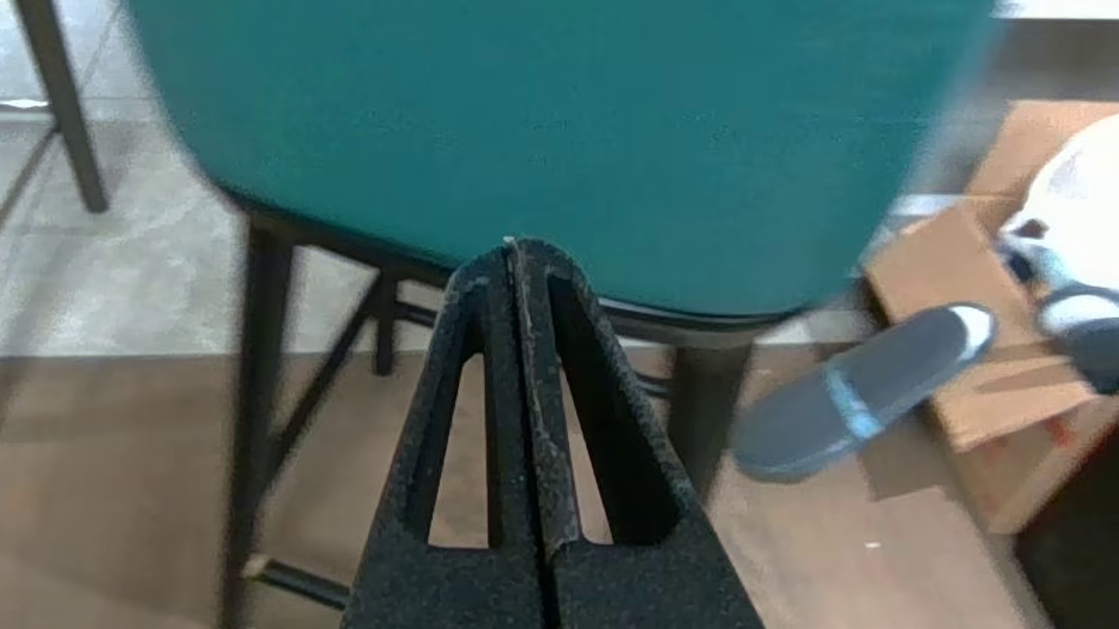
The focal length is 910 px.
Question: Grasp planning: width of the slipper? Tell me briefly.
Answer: From the image, the width of the slipper is estimated at 3.7 in.

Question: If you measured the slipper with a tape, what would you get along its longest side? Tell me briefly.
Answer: At full length, the slipper measures close to 11.7 in.

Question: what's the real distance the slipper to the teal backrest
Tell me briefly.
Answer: From the slipper to the teal backrest it is 30.7 in.

